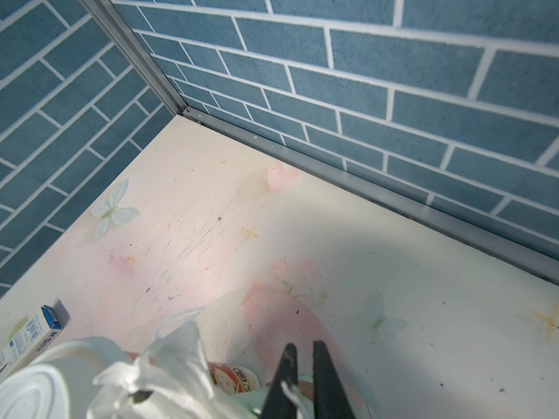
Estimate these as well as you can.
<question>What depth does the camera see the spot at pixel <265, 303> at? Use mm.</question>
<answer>287</answer>
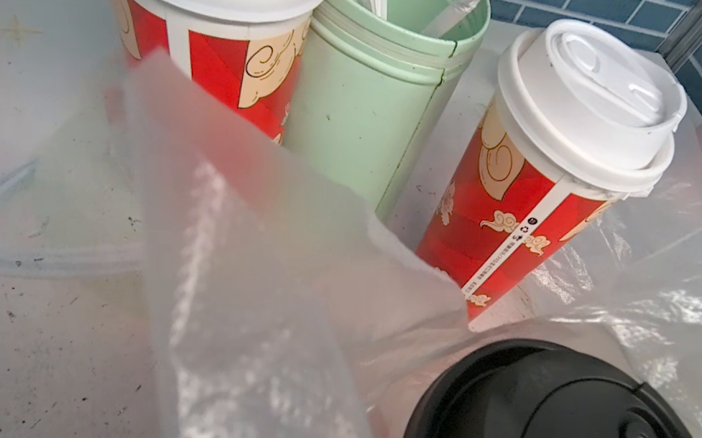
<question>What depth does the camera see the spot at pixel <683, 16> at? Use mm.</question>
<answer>731</answer>
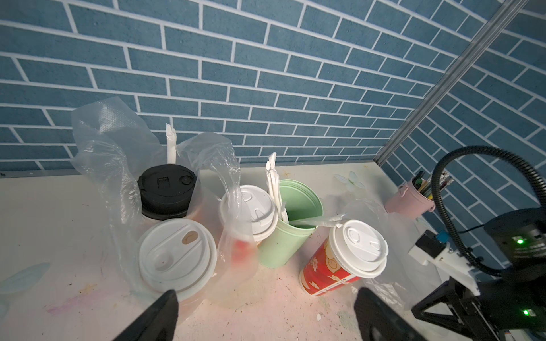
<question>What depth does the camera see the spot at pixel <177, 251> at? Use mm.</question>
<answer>212</answer>
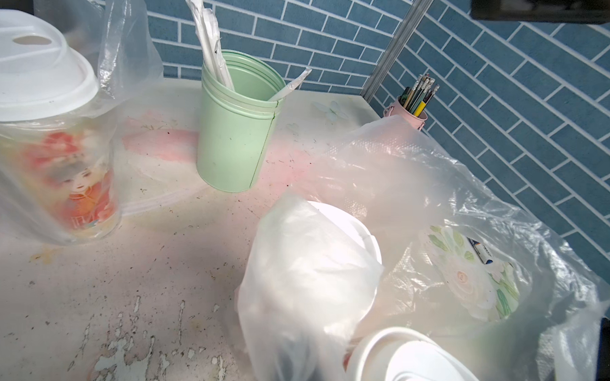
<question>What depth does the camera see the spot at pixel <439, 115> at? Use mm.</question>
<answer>735</answer>
